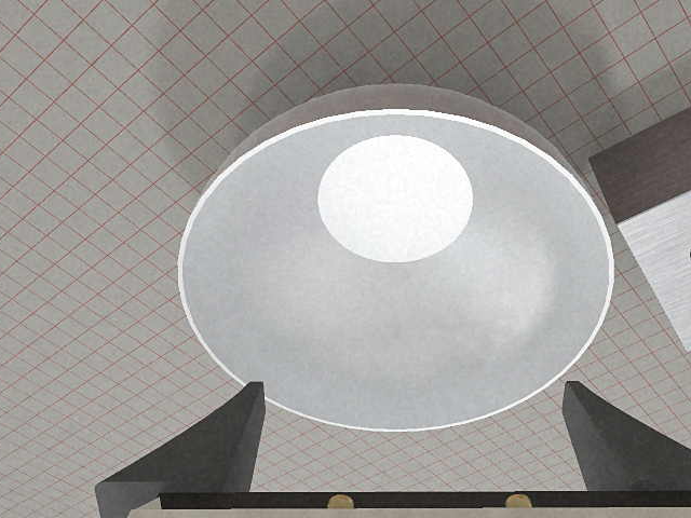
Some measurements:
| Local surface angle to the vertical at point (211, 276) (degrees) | 19 |
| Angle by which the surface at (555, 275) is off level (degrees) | 60 |
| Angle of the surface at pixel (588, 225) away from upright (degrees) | 15 |
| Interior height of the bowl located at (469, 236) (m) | 0.08 |
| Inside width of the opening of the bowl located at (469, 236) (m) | 0.18 |
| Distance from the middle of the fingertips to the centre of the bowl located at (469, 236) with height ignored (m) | 0.06 |
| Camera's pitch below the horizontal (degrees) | 50 |
